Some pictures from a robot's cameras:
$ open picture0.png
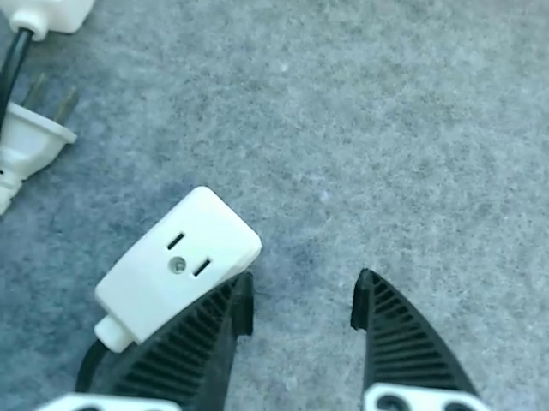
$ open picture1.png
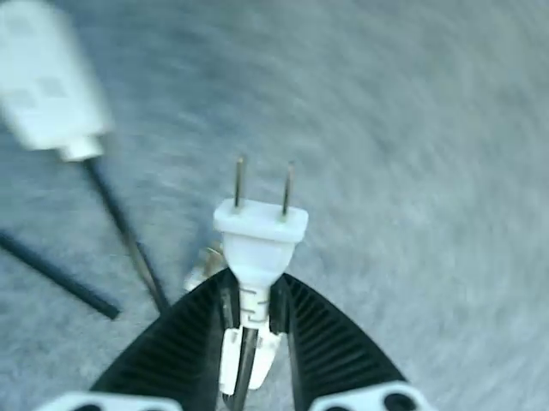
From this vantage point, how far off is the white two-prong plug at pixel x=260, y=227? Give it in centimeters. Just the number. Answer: 11.1
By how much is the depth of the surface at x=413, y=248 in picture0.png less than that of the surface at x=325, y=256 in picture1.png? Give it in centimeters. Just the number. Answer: 3.7
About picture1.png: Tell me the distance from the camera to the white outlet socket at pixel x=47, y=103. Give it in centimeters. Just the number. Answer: 14.9
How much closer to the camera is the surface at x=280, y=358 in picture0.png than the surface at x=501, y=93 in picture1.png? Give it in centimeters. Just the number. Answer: 4.4
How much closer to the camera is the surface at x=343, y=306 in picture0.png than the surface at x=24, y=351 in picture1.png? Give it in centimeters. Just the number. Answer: 4.4
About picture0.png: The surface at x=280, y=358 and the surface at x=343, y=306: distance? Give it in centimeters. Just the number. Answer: 2.9
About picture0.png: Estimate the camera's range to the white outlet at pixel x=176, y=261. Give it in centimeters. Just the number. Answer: 12.5
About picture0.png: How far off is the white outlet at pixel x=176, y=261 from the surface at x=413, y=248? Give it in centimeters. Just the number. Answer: 8.9
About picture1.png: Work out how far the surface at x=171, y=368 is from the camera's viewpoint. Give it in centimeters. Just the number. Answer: 8.5
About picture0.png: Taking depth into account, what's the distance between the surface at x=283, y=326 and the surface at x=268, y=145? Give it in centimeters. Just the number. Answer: 6.9
